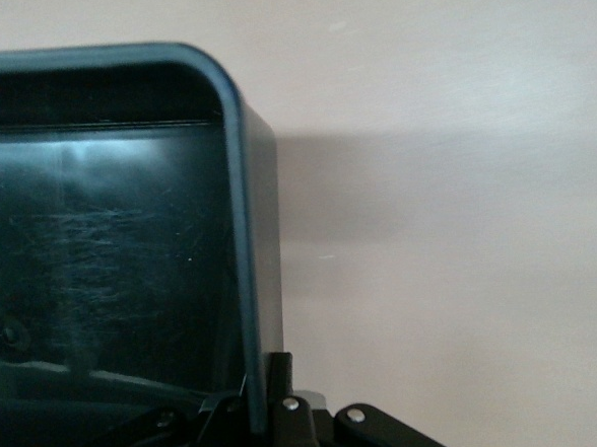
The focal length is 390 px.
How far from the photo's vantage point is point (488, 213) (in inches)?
10.53

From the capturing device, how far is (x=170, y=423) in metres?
0.11

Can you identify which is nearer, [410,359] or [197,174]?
[197,174]

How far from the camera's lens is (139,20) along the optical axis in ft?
0.87

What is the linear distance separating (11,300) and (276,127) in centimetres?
18.7

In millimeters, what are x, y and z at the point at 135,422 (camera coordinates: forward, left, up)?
(107, 45, -55)

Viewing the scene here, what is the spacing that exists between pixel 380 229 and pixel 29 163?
0.21m

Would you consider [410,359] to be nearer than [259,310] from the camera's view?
No

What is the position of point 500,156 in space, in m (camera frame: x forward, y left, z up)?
(0.258, -0.133, 0.044)

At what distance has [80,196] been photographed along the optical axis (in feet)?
0.64

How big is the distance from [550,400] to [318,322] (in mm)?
186

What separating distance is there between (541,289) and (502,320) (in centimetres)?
3.5

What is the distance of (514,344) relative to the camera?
0.29 metres

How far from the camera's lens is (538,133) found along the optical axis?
0.25m

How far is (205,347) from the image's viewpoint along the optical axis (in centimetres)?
20.5

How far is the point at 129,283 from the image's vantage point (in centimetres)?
20.2

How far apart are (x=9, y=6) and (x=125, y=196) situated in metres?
0.20

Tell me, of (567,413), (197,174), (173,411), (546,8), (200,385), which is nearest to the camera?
(173,411)

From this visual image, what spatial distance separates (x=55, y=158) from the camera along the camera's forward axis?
0.627ft

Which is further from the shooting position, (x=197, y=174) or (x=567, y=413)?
(x=567, y=413)

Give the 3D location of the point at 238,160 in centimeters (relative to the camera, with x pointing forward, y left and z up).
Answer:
(8.7, 1.3, 1.4)

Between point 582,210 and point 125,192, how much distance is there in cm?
28.2

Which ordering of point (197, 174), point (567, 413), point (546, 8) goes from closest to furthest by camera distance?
point (197, 174)
point (546, 8)
point (567, 413)
